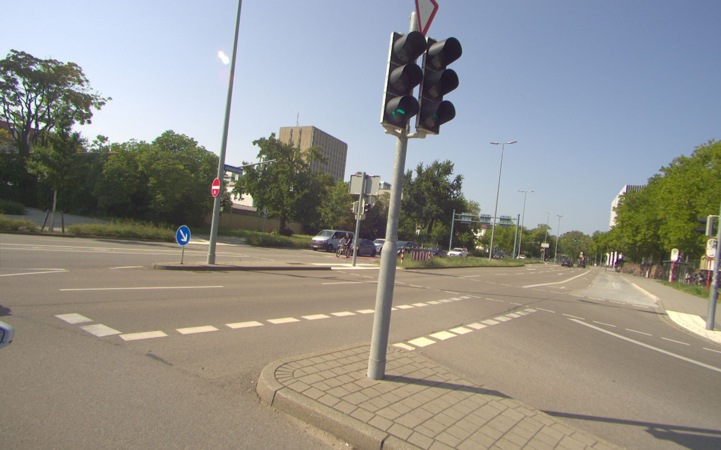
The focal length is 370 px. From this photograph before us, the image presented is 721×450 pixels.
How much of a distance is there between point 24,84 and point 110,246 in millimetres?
39915

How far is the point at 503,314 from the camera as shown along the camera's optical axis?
29.4 feet

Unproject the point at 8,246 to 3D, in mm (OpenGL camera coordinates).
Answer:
(-12008, -358, -12562)

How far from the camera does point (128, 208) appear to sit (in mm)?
36887

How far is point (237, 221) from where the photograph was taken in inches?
2017

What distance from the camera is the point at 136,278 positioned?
8483 millimetres

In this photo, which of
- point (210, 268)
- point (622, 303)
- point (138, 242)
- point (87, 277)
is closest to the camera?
point (87, 277)

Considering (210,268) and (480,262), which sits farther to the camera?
(480,262)

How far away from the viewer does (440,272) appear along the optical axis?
20536mm

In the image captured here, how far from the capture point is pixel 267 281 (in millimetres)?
10227

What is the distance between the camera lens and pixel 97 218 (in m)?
34.0

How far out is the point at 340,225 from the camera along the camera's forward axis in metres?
59.2

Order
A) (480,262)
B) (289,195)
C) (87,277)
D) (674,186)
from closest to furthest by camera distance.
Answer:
(87,277) → (480,262) → (289,195) → (674,186)

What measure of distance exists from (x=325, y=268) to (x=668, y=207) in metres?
51.3

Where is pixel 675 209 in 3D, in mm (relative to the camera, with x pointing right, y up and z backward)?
(39810, 3158, -47052)

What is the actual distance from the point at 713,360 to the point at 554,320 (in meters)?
2.88

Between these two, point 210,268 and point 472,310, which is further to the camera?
point 210,268

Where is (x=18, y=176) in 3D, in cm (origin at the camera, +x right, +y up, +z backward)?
(-3852, 634, -4148)

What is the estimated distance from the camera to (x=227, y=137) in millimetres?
12071

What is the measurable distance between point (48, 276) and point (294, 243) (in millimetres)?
24695

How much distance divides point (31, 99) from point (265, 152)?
27844 mm

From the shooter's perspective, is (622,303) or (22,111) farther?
(22,111)

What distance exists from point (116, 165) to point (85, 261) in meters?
21.1
